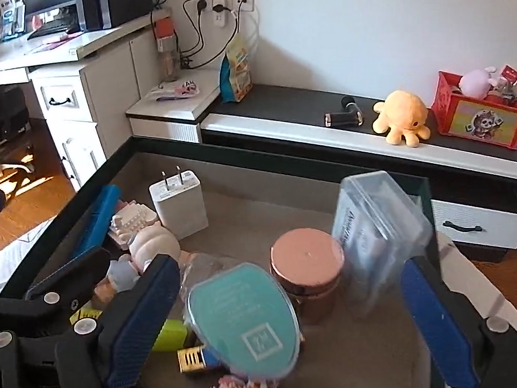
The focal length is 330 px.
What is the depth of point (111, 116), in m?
0.992
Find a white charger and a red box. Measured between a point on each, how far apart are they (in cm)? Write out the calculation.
White charger: pixel (176, 197), depth ~ 23.9 cm
Red box: pixel (488, 121), depth ~ 95.2 cm
Gap in the image plane ~ 80.0 cm
Depth gap = 95.2 - 23.9 = 71.3 cm
Straight-line distance = sqrt(gap in the image plane**2 + depth gap**2) = sqrt(80.0**2 + 71.3**2) = 107.2 cm
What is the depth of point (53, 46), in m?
0.848
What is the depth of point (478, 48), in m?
1.005
